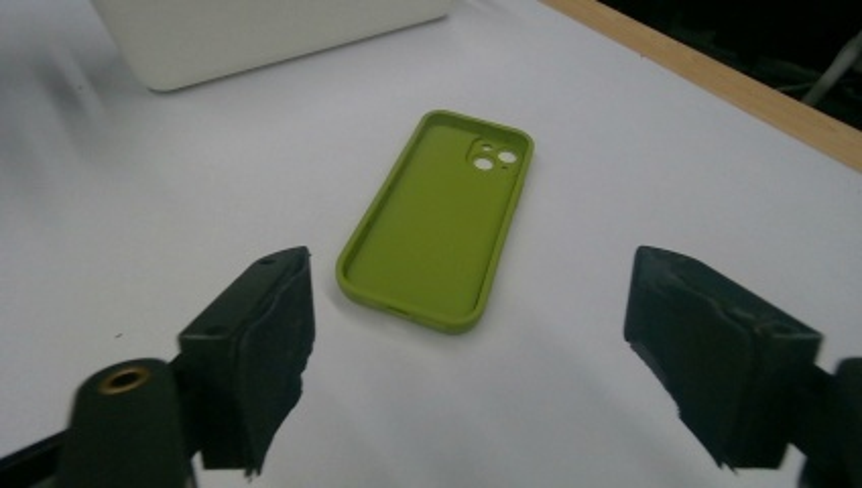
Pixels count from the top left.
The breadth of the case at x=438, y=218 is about 7.7 cm.
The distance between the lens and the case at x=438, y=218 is 25.1 cm.
